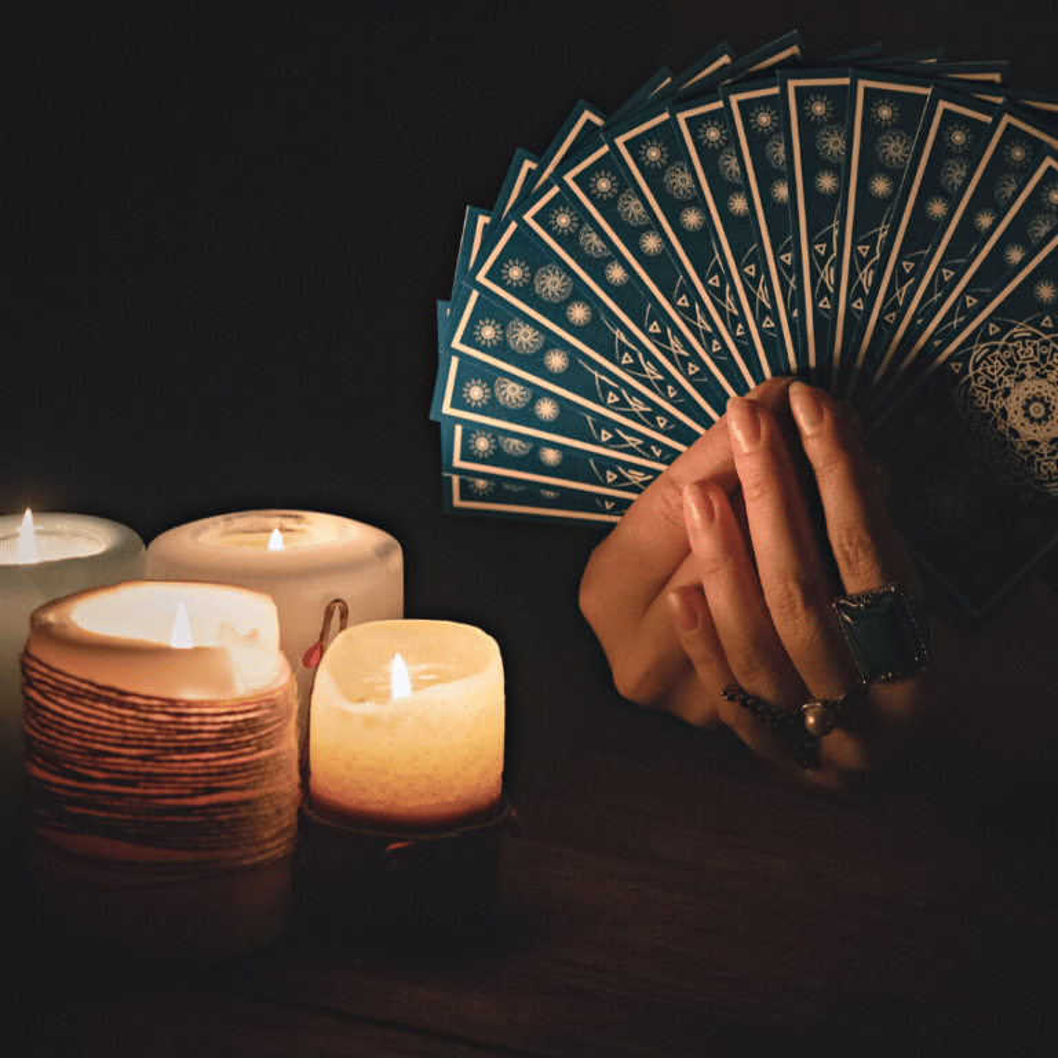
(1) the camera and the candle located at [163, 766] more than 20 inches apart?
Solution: no
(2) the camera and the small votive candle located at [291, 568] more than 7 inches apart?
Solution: yes
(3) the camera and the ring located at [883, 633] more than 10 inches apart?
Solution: yes
